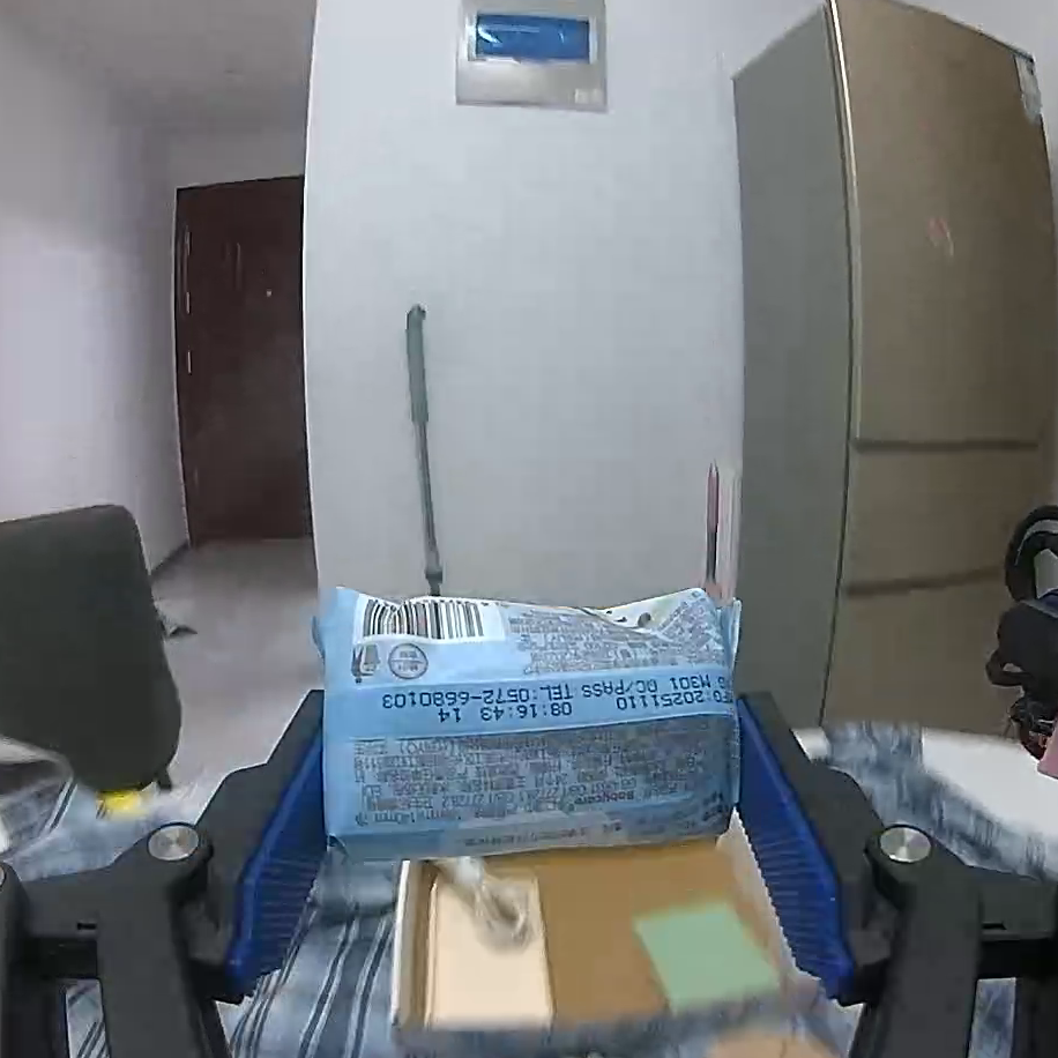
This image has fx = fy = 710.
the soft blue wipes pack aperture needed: 4 cm
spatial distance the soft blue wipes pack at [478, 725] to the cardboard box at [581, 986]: 37 cm
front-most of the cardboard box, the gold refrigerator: The cardboard box
